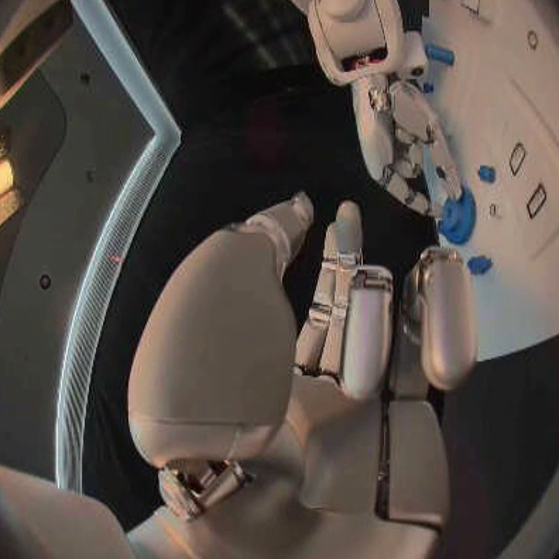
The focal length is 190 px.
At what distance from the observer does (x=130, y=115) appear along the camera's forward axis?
3.492ft

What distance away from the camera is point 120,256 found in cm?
117.5

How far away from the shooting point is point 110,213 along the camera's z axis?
42.42 inches

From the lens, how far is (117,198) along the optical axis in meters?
1.11

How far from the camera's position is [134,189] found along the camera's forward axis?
1222 mm

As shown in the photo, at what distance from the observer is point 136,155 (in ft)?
3.92
